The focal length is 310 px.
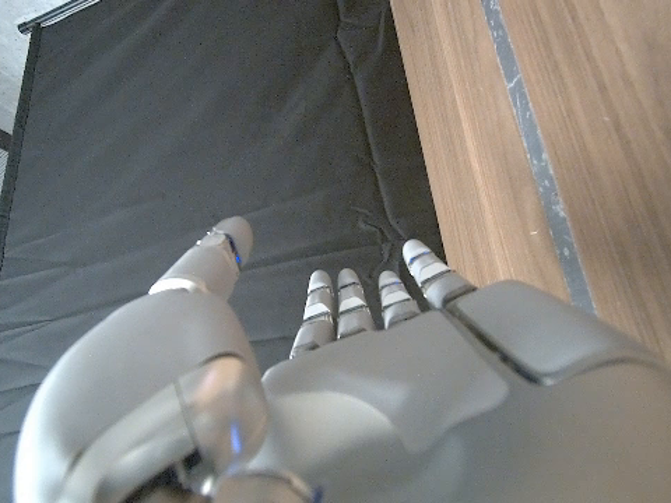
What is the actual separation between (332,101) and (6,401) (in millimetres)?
731

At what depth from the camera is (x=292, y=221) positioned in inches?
19.67

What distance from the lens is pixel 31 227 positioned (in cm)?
58.0

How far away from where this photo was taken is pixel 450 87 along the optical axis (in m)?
0.360

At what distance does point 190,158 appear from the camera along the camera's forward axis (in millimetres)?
567

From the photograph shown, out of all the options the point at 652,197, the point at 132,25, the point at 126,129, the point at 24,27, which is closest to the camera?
the point at 652,197

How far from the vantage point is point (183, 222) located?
0.528 meters

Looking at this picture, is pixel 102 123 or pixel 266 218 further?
pixel 102 123

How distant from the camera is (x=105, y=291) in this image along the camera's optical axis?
20.10 inches

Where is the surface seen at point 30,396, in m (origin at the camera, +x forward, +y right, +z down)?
(0.473, -0.510, 0.222)

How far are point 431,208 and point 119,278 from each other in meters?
0.532

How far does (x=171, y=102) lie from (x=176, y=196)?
0.677 ft

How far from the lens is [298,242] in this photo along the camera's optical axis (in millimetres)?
489

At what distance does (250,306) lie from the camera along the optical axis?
46.9 centimetres

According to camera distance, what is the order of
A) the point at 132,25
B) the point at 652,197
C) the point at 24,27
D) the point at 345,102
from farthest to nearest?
the point at 24,27
the point at 132,25
the point at 345,102
the point at 652,197

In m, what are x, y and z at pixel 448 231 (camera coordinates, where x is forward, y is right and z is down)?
(0.448, 0.154, -0.025)

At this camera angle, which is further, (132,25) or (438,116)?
(132,25)

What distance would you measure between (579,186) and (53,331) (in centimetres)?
72.2

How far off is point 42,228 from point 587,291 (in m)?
0.826

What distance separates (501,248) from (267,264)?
31.9 cm

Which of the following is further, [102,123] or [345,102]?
[102,123]

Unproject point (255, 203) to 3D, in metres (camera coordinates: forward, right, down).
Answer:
(0.519, -0.138, -0.075)

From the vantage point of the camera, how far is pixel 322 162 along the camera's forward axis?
0.523 metres
